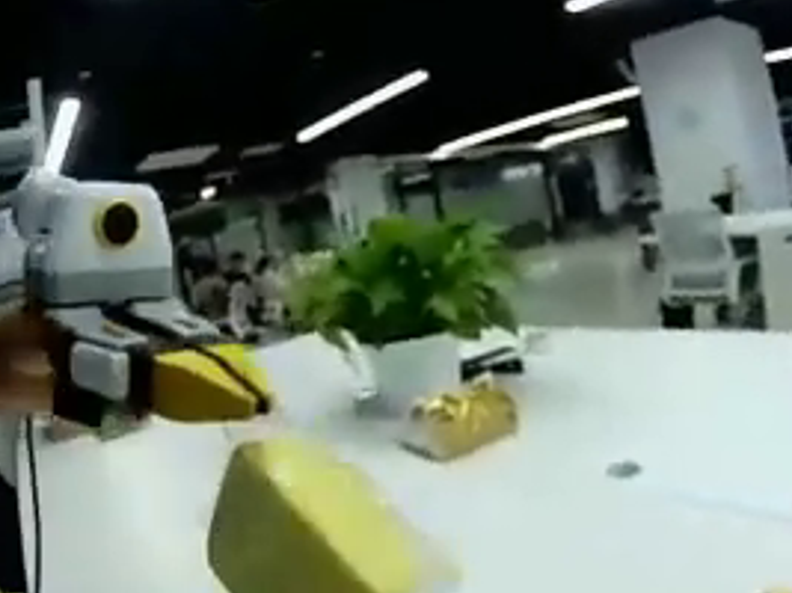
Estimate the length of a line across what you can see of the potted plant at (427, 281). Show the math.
Physical size ≈ 27.6 cm
Edge pixels: (362, 348), (485, 224)
Size in the image = √((485 − 362)² + (348 − 224)²) = 175 px
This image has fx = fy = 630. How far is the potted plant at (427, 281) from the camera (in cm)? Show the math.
Depth = focal length × physical size / size in the image = 630 × 27.6 / 175 = 99.4 cm
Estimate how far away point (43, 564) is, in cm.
67.1
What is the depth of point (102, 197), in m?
0.298
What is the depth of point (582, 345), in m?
1.237
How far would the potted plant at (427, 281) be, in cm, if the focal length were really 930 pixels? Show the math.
Depth = focal length × physical size / size in the image = 930 × 27.6 / 175 = 146.7 cm
